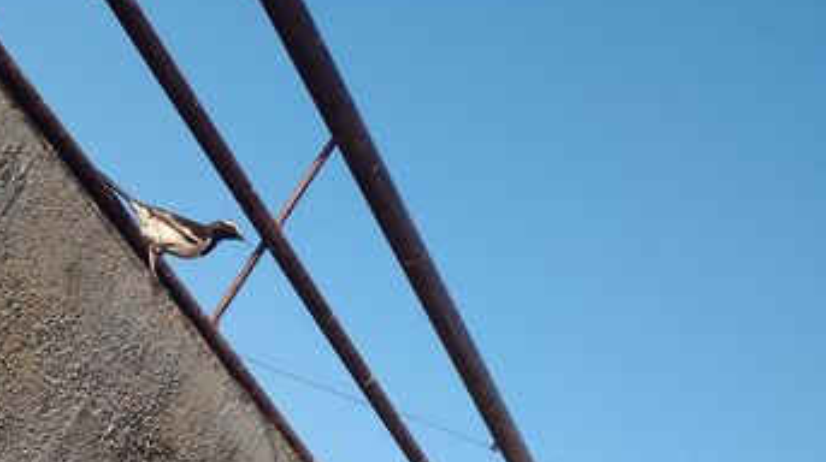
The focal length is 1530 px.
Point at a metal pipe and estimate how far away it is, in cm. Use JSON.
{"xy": [280, 224], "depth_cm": 203.5}
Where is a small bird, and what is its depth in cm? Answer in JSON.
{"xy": [174, 229], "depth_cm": 191.5}
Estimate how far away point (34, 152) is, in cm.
172.4
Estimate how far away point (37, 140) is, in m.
1.728
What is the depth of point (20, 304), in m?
1.727
